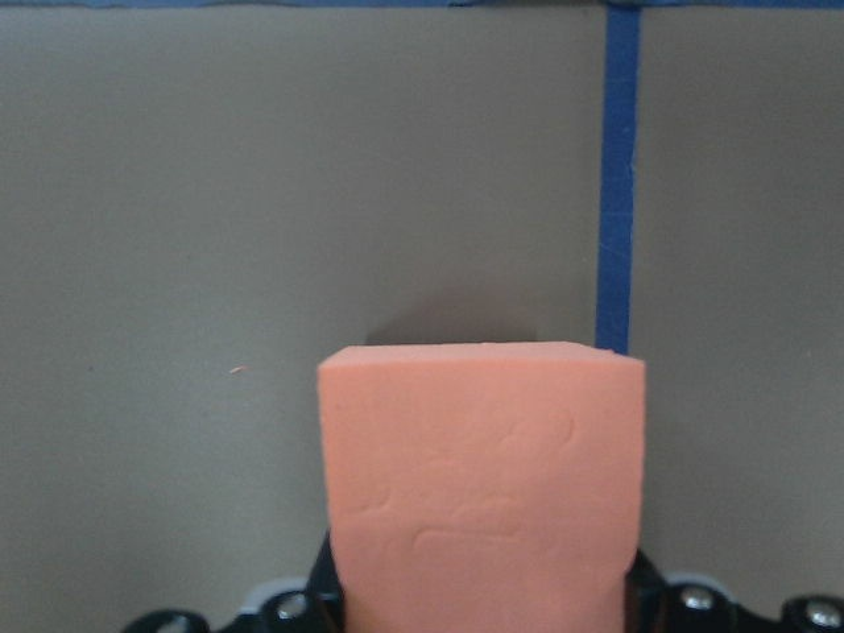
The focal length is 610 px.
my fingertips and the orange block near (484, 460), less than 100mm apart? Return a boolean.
true
